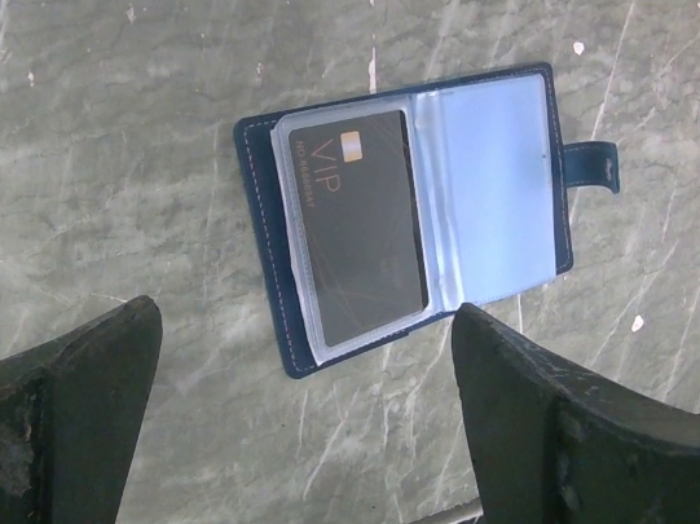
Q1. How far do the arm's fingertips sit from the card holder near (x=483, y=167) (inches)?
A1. 5.1in

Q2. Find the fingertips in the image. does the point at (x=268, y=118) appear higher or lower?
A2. higher

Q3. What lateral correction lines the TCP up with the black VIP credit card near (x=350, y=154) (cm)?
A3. 1.4cm right

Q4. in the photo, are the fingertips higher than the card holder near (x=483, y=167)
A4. no

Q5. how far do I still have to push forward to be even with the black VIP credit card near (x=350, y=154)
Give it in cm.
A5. 8.1cm

